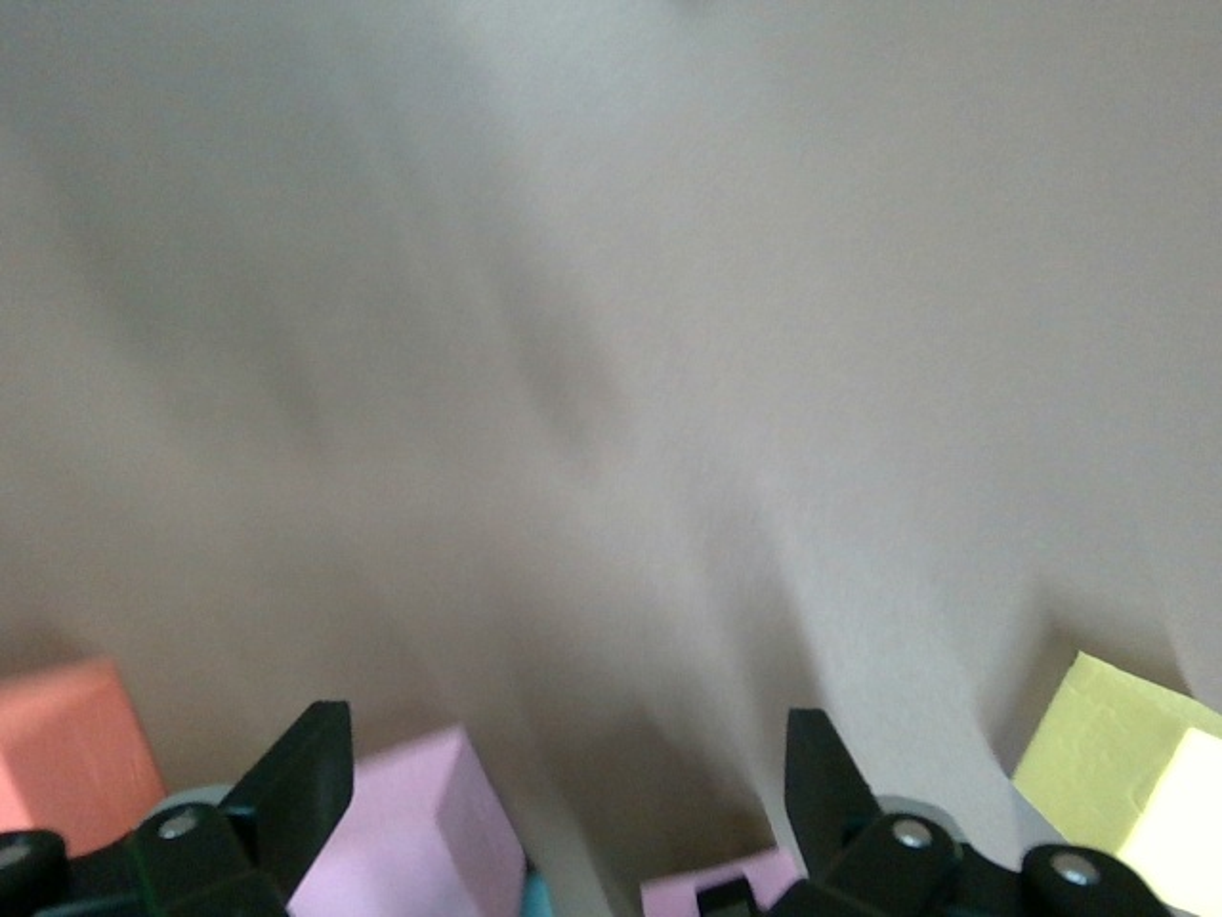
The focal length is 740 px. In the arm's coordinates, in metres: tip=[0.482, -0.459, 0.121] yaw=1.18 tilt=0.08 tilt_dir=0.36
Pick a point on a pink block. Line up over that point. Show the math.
Pink block: at (426, 845)
Where the gripper would land: (574, 579)
Gap right in the picture ≈ -0.050 m
Gap up in the picture ≈ -0.071 m
Picture right, in the arm's axes = (cos(yaw), sin(yaw)) = (cos(1.18), sin(1.18)) = (0.381, 0.925)
Picture up, in the arm's axes = (-sin(yaw), cos(yaw)) = (-0.925, 0.381)
Move = gap right × picture right + gap up × picture up = -0.050 × (0.381, 0.925) + (-0.071) × (-0.925, 0.381) = (0.047, -0.073) m
Goal = tip + move = (0.482, -0.459) + (0.047, -0.073) = (0.529, -0.532) m
Length of the move = √(0.047² + (-0.073)²) = 0.087 m
Lined up to begin with (within 0.02 m)? 0.087 ≥ 0.02, so no
